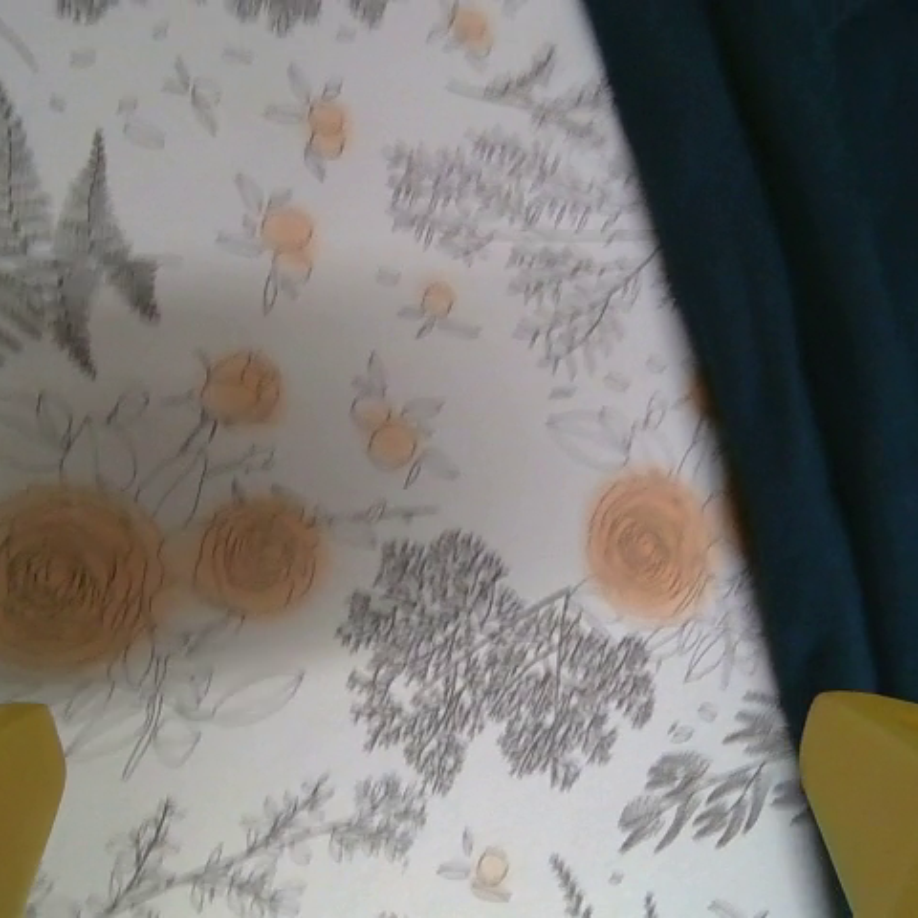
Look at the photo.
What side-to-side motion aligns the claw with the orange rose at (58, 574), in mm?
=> left 77
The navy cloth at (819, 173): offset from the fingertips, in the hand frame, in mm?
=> right 124; up 52; forward 178
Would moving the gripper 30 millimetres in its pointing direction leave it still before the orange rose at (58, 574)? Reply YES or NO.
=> YES.
